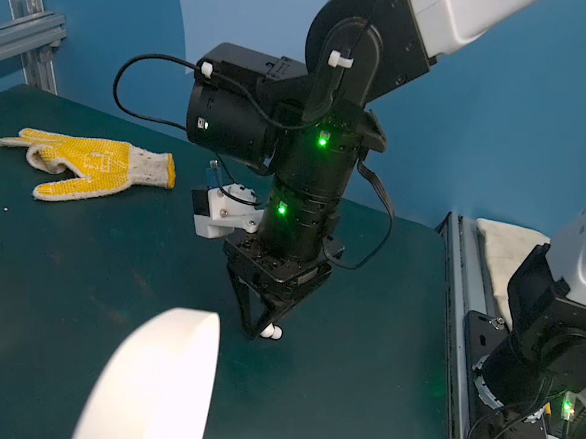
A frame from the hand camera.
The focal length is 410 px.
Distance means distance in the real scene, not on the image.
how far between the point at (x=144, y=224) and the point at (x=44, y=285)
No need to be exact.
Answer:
about 13 cm
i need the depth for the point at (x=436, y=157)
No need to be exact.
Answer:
about 63 cm
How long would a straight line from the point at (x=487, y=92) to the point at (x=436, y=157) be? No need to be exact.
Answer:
about 10 cm
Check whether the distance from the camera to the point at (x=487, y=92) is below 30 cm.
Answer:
nope
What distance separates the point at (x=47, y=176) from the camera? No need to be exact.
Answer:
about 51 cm
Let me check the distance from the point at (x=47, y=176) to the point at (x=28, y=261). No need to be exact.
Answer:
about 14 cm
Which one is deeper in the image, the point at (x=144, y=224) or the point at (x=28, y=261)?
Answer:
the point at (x=144, y=224)
